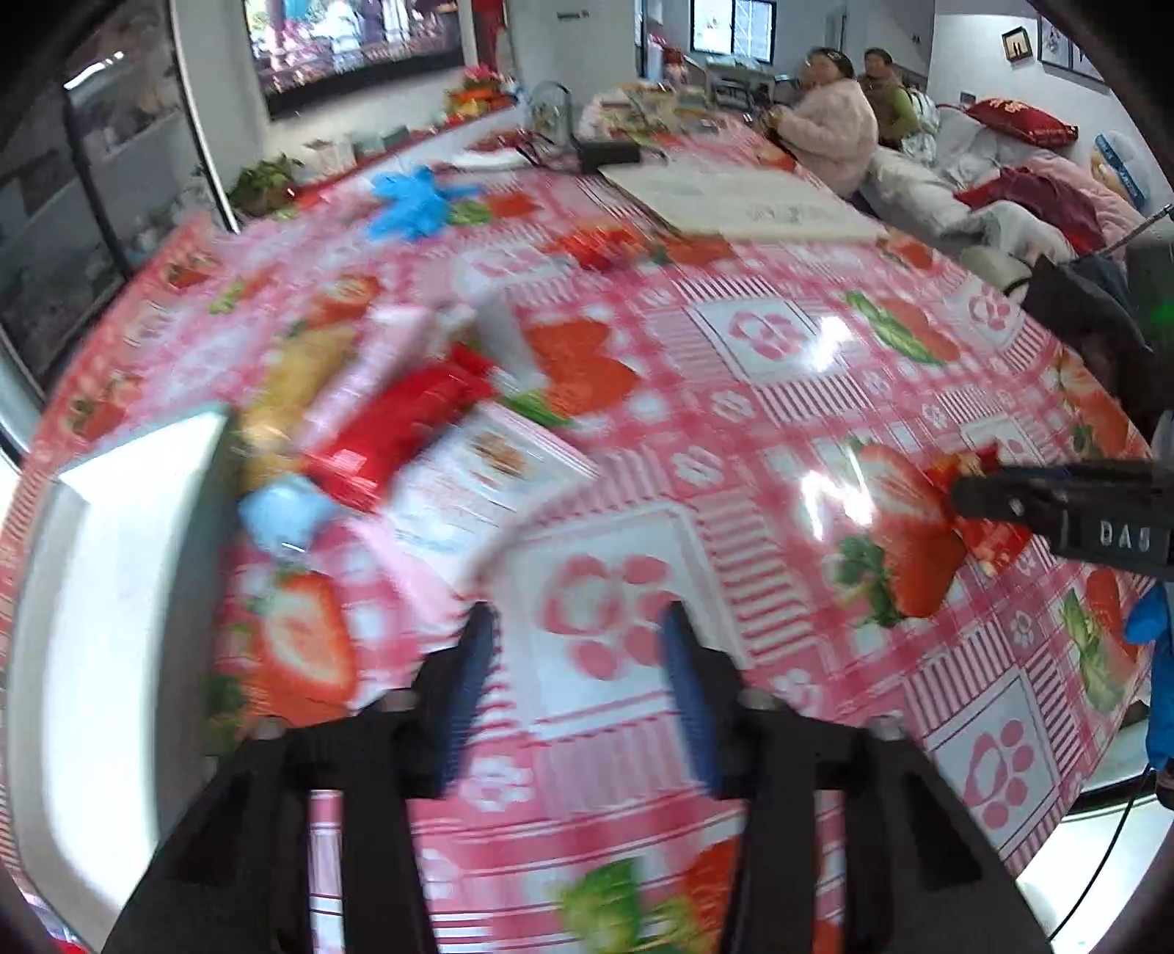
[request] I'm curious how long the white-pink snack packet seen at (486, 478) is. A rough figure will do.
[reply] 76 mm
[request] Please tell me the depth of the white-pink snack packet seen at (486, 478) as seen from the camera. A rough figure will do.
[reply] 149 mm
